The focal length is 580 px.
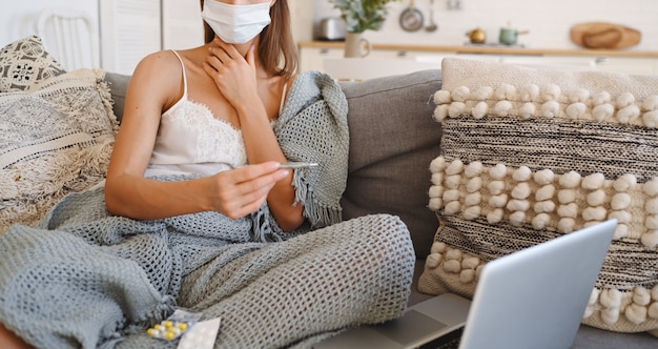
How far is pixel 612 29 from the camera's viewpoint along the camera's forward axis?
416 cm

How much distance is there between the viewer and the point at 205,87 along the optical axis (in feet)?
4.11

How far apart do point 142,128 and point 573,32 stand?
3.93m

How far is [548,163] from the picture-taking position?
0.96 m

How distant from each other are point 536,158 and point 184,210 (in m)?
0.60

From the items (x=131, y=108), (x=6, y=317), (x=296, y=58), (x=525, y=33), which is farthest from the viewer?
(x=525, y=33)

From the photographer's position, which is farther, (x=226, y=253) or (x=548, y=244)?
(x=226, y=253)

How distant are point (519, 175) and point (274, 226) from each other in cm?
52

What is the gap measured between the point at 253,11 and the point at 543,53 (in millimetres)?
3161

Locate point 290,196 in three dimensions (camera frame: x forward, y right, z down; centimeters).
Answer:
(121, -8, 4)

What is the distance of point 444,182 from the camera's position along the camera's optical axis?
1.07 metres

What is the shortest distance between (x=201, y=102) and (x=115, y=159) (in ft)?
0.74

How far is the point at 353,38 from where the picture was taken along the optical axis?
8.92ft

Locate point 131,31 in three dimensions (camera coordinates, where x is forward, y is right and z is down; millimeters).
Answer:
(2986, -1018, -741)

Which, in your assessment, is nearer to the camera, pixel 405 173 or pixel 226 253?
pixel 226 253

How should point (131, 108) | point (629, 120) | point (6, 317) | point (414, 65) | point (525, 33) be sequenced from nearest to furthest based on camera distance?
point (6, 317)
point (629, 120)
point (131, 108)
point (414, 65)
point (525, 33)

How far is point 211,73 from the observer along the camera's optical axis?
4.13ft

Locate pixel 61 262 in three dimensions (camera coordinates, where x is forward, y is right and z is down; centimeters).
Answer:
(81, -37, 12)

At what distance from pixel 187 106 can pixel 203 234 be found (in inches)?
11.2

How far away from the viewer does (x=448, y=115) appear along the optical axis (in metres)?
1.06

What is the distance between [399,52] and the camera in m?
4.17

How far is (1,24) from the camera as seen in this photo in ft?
7.49

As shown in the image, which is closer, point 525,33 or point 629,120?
point 629,120
